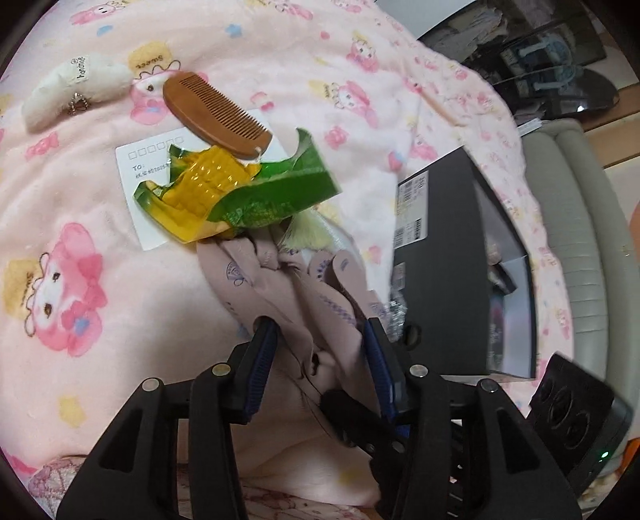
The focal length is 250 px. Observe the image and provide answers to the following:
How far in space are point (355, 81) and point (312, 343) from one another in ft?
1.103

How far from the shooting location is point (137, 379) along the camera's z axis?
3.66 inches

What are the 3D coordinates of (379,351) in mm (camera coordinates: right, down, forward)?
(24, 35, 90)

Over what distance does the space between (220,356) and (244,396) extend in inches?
2.53

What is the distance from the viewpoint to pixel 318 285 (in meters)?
0.129

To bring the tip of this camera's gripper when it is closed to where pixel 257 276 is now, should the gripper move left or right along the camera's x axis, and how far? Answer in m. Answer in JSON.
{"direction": "left", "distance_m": 0.034}

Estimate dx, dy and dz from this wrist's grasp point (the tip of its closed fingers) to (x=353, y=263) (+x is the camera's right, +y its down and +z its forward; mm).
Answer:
(22, -34, 21)

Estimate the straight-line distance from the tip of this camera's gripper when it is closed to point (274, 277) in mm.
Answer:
36

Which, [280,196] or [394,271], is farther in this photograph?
[394,271]

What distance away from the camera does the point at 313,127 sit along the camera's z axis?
0.214m

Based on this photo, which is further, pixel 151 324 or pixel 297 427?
pixel 297 427

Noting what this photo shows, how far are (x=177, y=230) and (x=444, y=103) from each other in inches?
27.47

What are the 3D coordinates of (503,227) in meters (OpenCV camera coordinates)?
(0.290, -0.054, 0.304)

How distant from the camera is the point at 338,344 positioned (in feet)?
0.370

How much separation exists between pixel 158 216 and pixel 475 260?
0.227 metres

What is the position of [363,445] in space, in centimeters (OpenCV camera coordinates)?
(2.2, 9.0, 9.5)

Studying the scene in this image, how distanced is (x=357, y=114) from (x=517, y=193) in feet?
1.774

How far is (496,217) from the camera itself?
0.955ft

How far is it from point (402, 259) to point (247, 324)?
0.172 meters

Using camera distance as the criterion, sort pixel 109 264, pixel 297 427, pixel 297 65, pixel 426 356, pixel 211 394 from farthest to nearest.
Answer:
pixel 297 65
pixel 426 356
pixel 297 427
pixel 109 264
pixel 211 394

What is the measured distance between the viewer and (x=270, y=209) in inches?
4.59

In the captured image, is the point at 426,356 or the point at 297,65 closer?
the point at 426,356

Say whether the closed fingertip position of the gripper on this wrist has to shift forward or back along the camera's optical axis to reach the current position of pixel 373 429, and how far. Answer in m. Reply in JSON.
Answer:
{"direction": "back", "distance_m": 0.032}

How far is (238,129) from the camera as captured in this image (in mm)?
176

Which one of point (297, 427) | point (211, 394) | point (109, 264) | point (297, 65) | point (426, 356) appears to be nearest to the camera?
point (211, 394)

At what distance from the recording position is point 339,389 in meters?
0.119

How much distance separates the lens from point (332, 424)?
11.8cm
